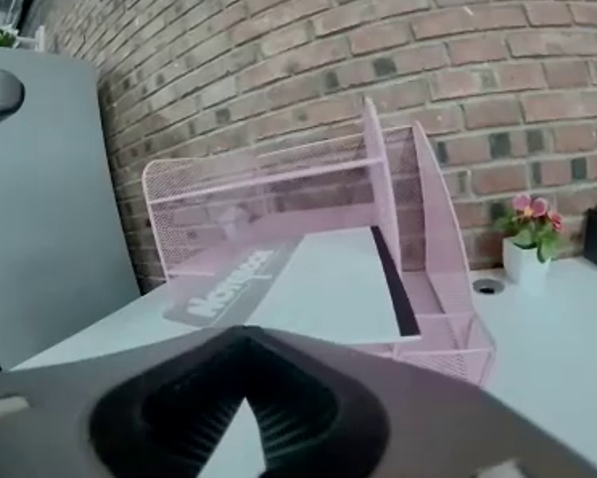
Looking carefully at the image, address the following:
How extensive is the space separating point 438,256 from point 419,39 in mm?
401

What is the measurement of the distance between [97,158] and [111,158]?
0.130 meters

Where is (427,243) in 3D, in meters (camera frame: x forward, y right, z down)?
(0.471, 0.252, 0.013)

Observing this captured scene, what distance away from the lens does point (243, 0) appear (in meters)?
0.396

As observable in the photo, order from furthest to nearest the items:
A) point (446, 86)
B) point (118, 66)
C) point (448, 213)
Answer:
point (118, 66) > point (446, 86) > point (448, 213)

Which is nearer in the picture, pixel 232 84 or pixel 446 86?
pixel 446 86

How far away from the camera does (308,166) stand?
0.493m

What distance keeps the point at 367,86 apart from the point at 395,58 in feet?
0.242

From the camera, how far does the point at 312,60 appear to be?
1.368 feet

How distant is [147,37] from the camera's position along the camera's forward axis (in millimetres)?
485

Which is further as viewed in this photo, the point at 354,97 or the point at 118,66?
the point at 118,66

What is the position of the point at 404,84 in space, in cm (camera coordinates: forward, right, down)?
(39.2, 20.7, -27.3)

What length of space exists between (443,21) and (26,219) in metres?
1.017

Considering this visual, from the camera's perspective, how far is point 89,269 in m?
0.559

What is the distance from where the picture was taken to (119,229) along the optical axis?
0.659 m

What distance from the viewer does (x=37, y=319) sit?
40.5 cm

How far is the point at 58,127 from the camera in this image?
42.9 cm
